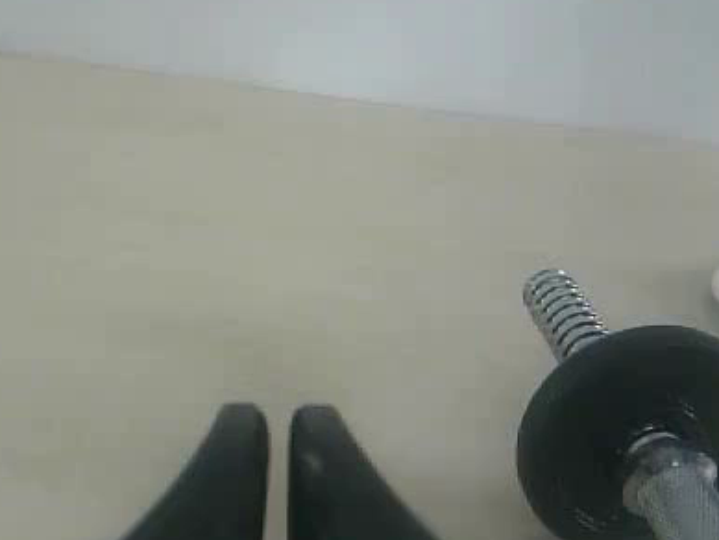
[request] Say the depth of the spot at x=280, y=30. Measure in meters.
[reply] Somewhere near 0.653 metres.
[request] How far off is the spot at x=39, y=21 from whoever took this picture? Measure in meters.
[reply] Its depth is about 0.649 metres.
[request] Estimate the camera's range to the spot at x=130, y=37. Measure in meters.
[reply] It's about 0.658 metres away.
[request] Estimate the distance that separates the spot at x=130, y=37 and the spot at x=682, y=529. Measure in meters.
[reply] Roughly 0.514 metres.
[request] Which has more distance from the camera: the spot at x=490, y=119 or the spot at x=682, y=529?
[reply] The spot at x=490, y=119 is further.
[request] How far away does the spot at x=243, y=309 sit from the point where this was shot? Measure in meters.
[reply] Looks like 0.451 metres.
[request] Under 0.7 metres from the camera, the spot at x=265, y=208?
[reply] Yes.
